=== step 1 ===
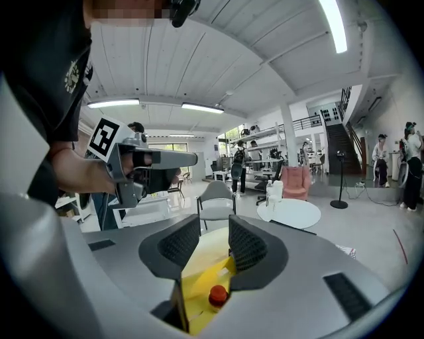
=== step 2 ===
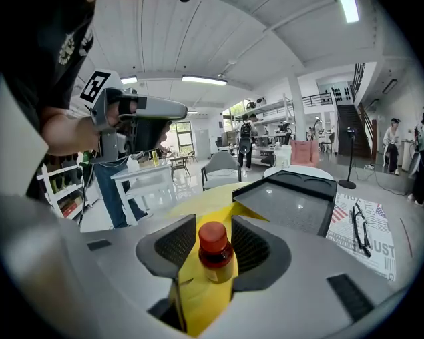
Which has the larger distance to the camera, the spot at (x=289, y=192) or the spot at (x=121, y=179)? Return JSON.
{"estimate": "spot at (x=121, y=179)"}

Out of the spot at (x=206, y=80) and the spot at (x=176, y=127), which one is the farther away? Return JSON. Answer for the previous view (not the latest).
{"estimate": "spot at (x=176, y=127)"}

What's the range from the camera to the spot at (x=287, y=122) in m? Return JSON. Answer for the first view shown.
{"estimate_m": 2.32}

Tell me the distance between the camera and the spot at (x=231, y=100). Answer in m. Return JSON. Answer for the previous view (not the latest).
{"estimate_m": 2.69}

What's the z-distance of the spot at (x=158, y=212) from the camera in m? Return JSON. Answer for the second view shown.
{"estimate_m": 1.50}

